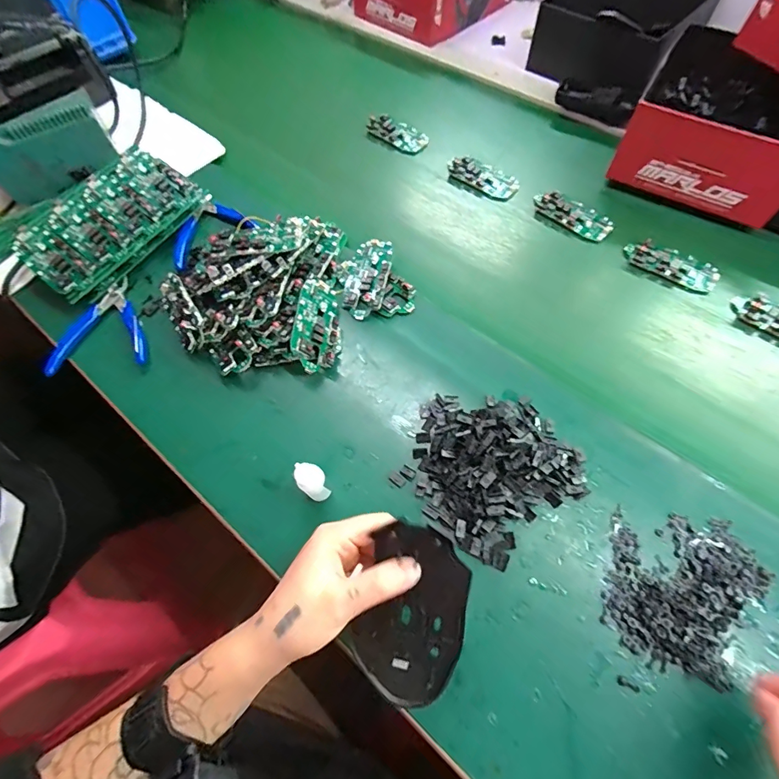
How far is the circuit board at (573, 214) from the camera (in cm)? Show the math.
Edge pixels: (533, 197), (608, 236)
Physical size across the line of sight ≈ 10.3 cm
Size in the image = sqrt((608 - 533)^2 + (236 - 197)^2) = 85 px
Focal length ≈ 430 px
Distance from the camera = focal length * physical size / size in the image = 430 * 10.3 / 85 = 52.1 cm
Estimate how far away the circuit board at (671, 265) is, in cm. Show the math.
Edge pixels: (623, 248), (716, 284)
Physical size across the line of sight ≈ 11.3 cm
Size in the image = sqrt((716 - 623)^2 + (284 - 248)^2) = 100 px
Distance from the camera = focal length * physical size / size in the image = 430 * 11.3 / 100 = 48.6 cm
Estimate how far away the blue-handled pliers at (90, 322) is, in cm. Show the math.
Edge pixels: (46, 360), (148, 360)
Physical size across the line of sight ≈ 11.0 cm
Size in the image = 148 - 46 = 102 px
Distance from the camera = focal length * physical size / size in the image = 430 * 11.0 / 102 = 46.4 cm
